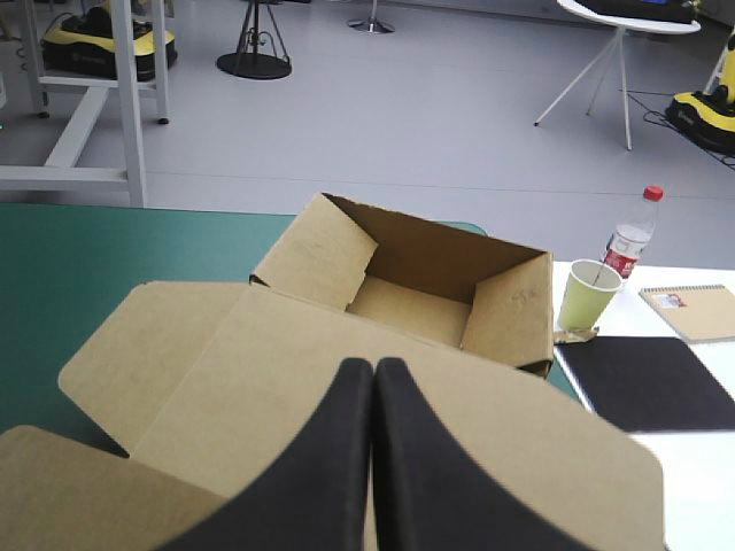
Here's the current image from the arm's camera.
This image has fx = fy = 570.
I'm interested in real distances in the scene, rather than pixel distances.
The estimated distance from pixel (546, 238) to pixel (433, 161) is 0.73 m.
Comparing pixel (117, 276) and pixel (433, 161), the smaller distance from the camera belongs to pixel (117, 276).
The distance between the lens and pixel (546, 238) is 2.31 m.
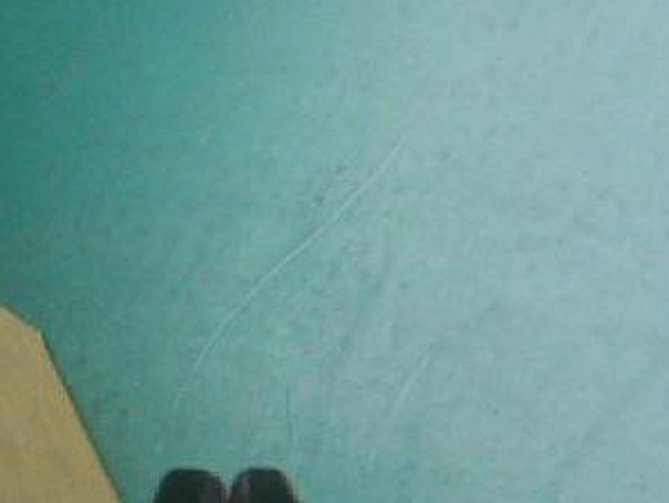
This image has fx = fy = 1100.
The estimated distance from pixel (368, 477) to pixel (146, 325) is 0.07 m.
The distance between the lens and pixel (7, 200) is 0.29 m.
